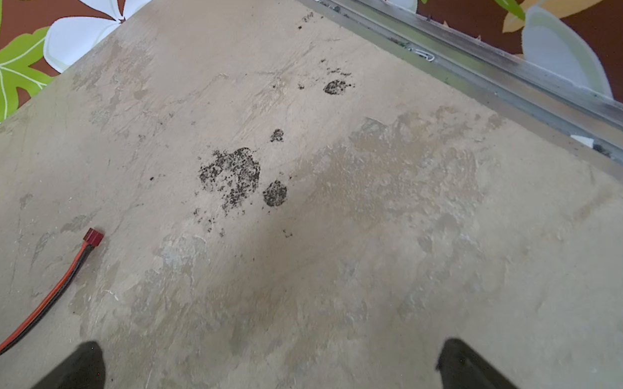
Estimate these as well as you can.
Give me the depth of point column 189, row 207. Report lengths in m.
0.255
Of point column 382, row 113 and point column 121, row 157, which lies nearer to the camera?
point column 382, row 113
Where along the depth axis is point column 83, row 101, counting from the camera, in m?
0.366
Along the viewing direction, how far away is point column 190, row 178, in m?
0.268
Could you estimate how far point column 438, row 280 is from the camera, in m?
0.192
